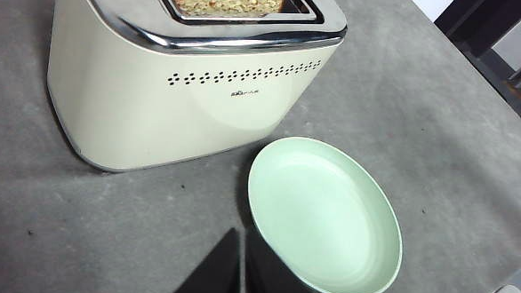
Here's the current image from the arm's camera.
Prompt: If the gripper's shell got scuffed by the toaster, which side, right or left in the camera's view, would the scuff least likely be on?
a: right b: left
Response: a: right

Prompt: The toaster would fall on which page of a book spread, right or left, if the image is printed as-is?
a: left b: right
Response: a: left

